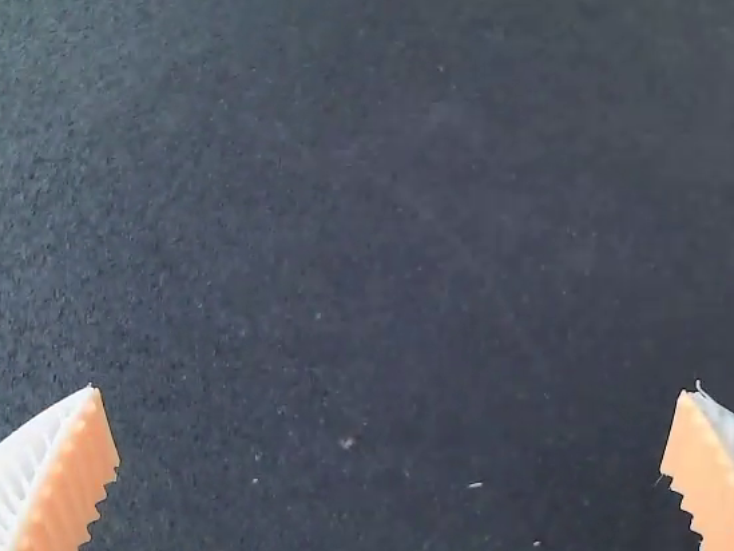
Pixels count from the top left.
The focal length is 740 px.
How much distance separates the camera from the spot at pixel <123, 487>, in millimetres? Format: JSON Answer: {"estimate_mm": 247}
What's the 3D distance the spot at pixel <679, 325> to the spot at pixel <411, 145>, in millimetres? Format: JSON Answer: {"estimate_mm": 132}
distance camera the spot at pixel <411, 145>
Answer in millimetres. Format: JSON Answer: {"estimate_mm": 294}
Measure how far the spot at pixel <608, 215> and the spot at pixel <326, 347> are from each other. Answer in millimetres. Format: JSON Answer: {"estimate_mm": 127}
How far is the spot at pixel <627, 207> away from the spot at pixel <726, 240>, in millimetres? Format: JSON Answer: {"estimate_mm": 50}
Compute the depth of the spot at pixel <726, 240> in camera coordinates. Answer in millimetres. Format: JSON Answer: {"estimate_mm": 290}
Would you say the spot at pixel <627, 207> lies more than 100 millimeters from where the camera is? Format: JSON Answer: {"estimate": true}
